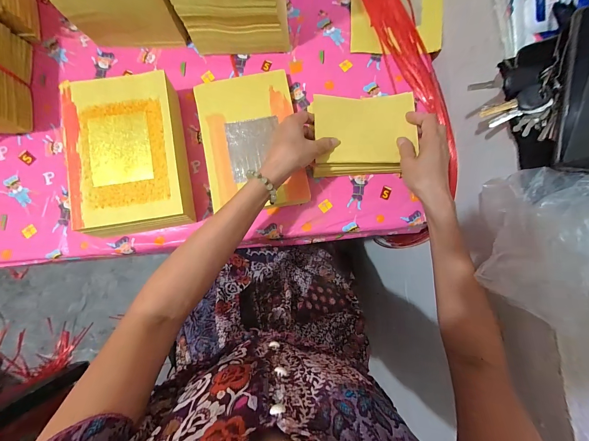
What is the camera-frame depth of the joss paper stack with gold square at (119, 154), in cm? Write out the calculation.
Opposite edges: (115, 76), (135, 232)
True size across the line of sight: about 25.3 cm
Size in pixels = sqrt((135 - 115)^2 + (232 - 76)^2) = 157 px
Focal length: about 260 px
Distance = focal length * true size / size in pixels = 260 * 25.3 / 157 = 41.9 cm
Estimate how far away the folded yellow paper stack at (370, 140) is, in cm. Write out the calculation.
Opposite edges: (315, 134), (418, 134)
True size across the line of sight: about 16.4 cm
Size in pixels = 418 - 315 = 103 px
Distance = focal length * true size / size in pixels = 260 * 16.4 / 103 = 41.4 cm
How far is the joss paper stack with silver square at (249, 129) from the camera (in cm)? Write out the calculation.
Opposite edges: (252, 74), (273, 206)
True size across the line of sight: about 23.0 cm
Size in pixels = sqrt((273 - 252)^2 + (206 - 74)^2) = 134 px
Distance = focal length * true size / size in pixels = 260 * 23.0 / 134 = 44.6 cm
